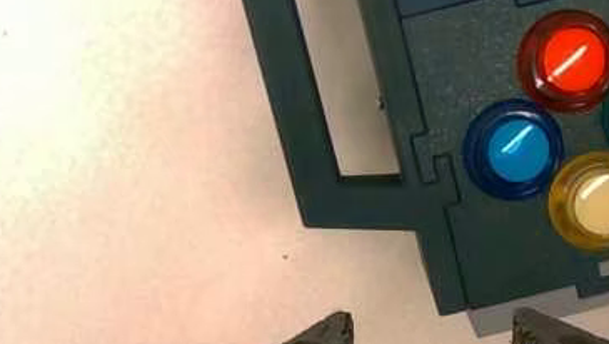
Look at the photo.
Q: how far away is the spot at <227, 232> from the camera in this shot
I need it in millimeters.
A: It's about 330 mm away.
Q: Please give distance of the spot at <574, 134> from the spot at <227, 232>. I need it in millimeters.
A: Straight line: 163 mm.
Q: Could you work out the distance between the spot at <239, 274> and the spot at <471, 42> (millimeters)?
A: Just about 159 mm.
Q: Which has the lower depth value, the spot at <22, 92> or the spot at <471, 42>?
A: The spot at <471, 42> is in front.
Q: how far away is the spot at <574, 134> from the camera in this shot
I need it in millimeters.
A: It's roughly 229 mm from the lens.
Q: the depth at the spot at <40, 176> (millimeters)?
A: I'd say 334 mm.
Q: Can you tell how far the spot at <489, 314> is from the camera (millimeters)?
A: Estimated at 237 mm.
